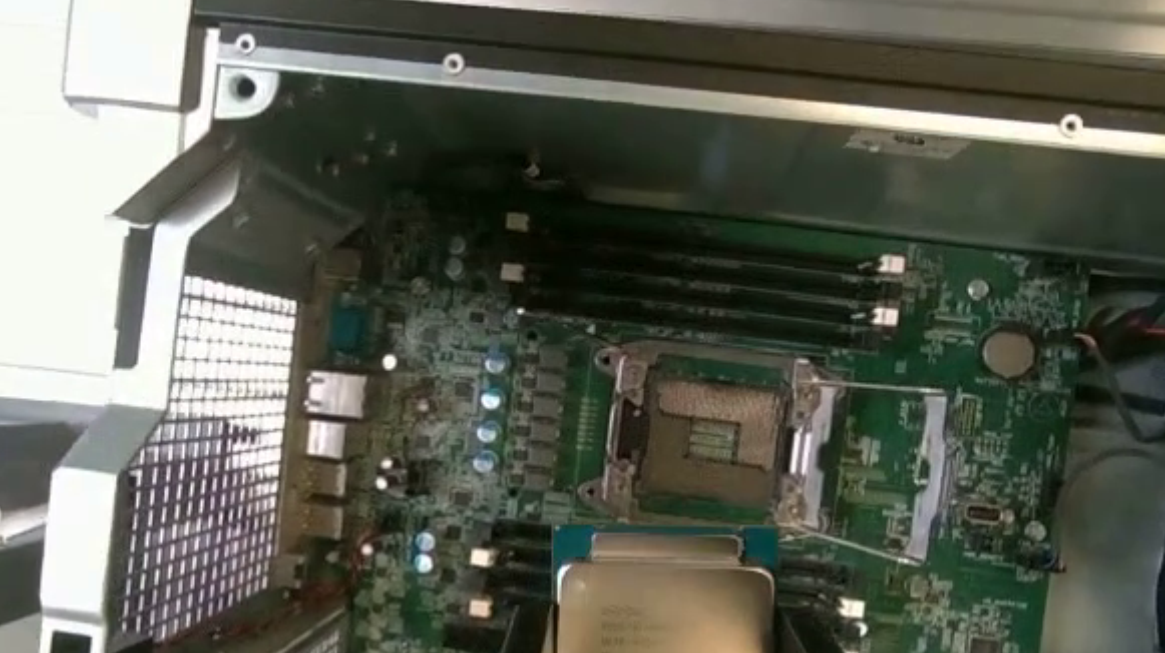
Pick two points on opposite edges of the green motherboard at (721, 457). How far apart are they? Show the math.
Real size ≈ 29.4 cm
Edges: (349, 447), (1061, 467)
Size in the image = sqrt((1061 - 349)^2 + (467 - 447)^2) = 712 px
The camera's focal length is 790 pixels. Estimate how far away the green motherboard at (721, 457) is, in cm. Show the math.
Distance = focal length * real size / size in the image = 790 * 29.4 / 712 = 32.6 cm
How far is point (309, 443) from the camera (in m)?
0.315
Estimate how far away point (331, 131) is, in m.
0.237
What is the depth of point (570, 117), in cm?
23.6
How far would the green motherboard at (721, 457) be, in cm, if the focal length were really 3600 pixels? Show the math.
Distance = focal length * real size / size in the image = 3600 * 29.4 / 712 = 148.7 cm
